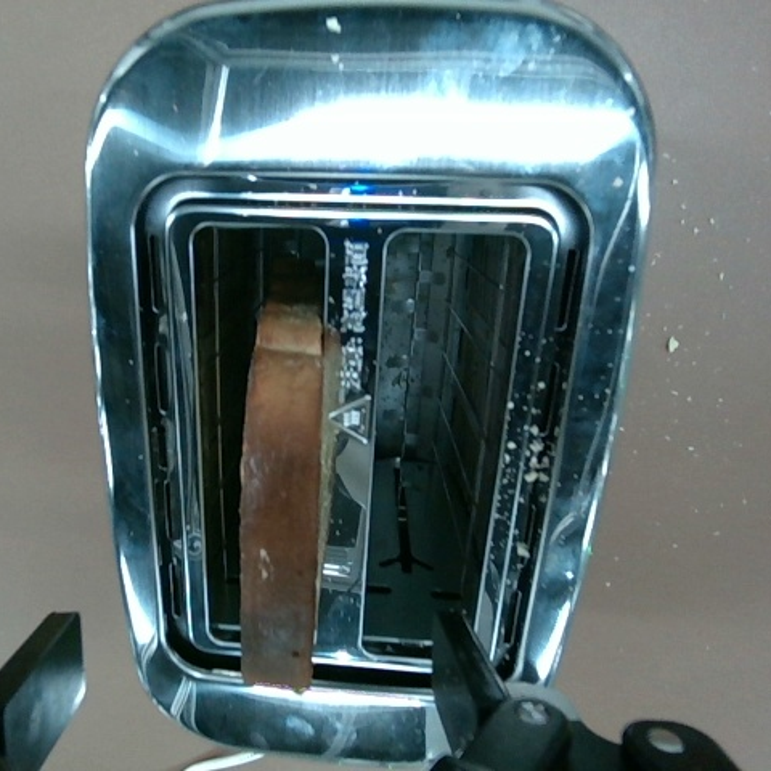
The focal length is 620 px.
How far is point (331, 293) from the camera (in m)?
0.166
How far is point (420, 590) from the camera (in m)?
0.220
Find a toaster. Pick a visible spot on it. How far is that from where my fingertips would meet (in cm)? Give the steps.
Where the fingertips would meet: at (258, 627), depth ~ 16.4 cm
Toaster: at (440, 156), depth ~ 15.0 cm
Forward = object depth - fingertip depth = 15.0 - 16.4 = -1.4 cm
Right of the fingertips ~ 4.5 cm
Down from the fingertips ~ -11.9 cm
Distance = sqrt(forward**2 + right**2 + down**2) = sqrt((-1.4)**2 + 4.5**2 + (-11.9)**2) = 12.8 cm
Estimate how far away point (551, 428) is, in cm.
17.3
